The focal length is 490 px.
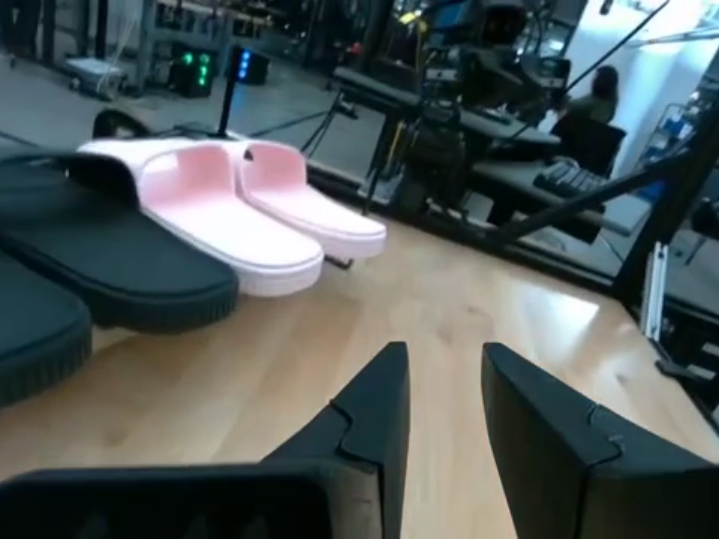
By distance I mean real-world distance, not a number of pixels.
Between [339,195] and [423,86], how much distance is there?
9.77 inches

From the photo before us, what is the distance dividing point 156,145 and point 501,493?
1.152 feet

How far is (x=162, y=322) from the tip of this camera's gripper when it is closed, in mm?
191

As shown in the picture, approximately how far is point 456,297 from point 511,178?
554 mm

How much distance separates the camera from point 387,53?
120.4cm

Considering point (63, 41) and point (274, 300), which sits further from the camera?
point (63, 41)

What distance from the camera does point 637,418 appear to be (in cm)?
43.7

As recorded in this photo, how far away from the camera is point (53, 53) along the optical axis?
4.182 metres

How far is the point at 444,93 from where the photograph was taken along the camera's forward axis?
557 mm

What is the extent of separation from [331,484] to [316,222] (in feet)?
1.289

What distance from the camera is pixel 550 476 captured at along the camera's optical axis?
0.066m

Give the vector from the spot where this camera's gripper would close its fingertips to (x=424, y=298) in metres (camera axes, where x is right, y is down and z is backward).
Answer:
(0.054, 0.013, -0.431)

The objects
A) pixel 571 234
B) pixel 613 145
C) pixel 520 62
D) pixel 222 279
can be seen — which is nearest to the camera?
pixel 222 279

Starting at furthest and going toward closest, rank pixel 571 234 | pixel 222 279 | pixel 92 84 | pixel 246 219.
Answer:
pixel 92 84, pixel 571 234, pixel 246 219, pixel 222 279

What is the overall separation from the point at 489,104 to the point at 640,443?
0.533 meters

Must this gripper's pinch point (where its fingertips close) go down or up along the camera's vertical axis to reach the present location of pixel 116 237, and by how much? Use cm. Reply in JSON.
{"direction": "up", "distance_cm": 4.0}

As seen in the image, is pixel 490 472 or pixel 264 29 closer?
pixel 490 472

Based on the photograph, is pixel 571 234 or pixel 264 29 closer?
pixel 571 234

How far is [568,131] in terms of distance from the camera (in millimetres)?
3219

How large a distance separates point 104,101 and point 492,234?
407.5cm

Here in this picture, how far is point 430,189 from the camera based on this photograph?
747 millimetres

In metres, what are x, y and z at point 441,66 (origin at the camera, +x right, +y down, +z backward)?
(0.093, -0.230, -0.543)

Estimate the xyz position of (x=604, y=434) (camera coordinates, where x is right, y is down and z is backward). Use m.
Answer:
(0.032, 0.022, -0.061)

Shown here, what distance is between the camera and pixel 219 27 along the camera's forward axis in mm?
5306

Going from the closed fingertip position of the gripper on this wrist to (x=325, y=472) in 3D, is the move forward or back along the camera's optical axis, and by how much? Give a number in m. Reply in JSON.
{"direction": "back", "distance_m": 0.073}

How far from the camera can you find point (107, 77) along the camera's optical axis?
13.567 feet

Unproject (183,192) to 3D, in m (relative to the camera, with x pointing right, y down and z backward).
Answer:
(-0.133, -0.058, -0.380)
